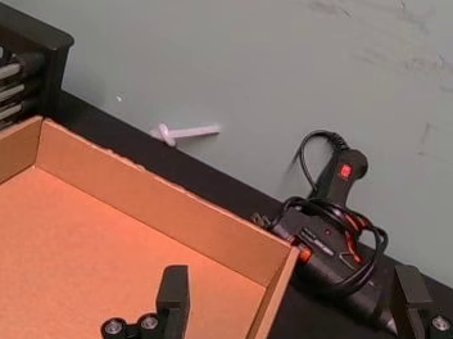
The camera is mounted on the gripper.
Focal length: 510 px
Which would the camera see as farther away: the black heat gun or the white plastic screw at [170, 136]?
The white plastic screw.

